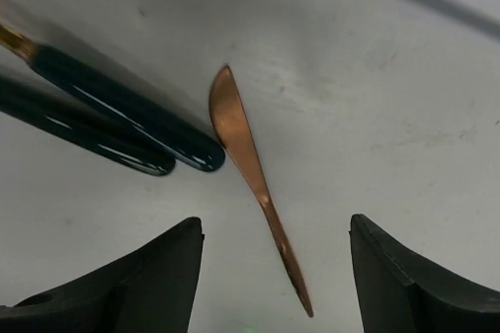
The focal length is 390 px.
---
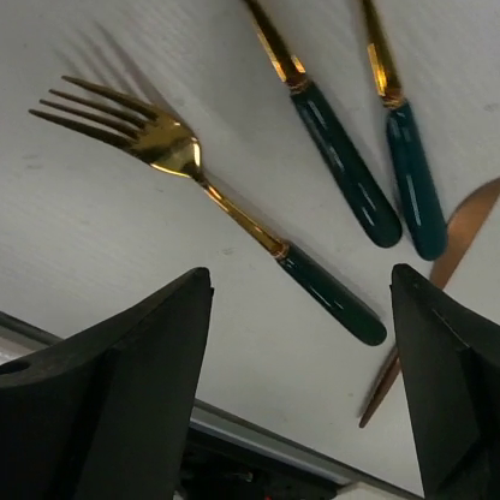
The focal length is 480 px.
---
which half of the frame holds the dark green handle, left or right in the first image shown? left
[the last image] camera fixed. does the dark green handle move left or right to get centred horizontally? left
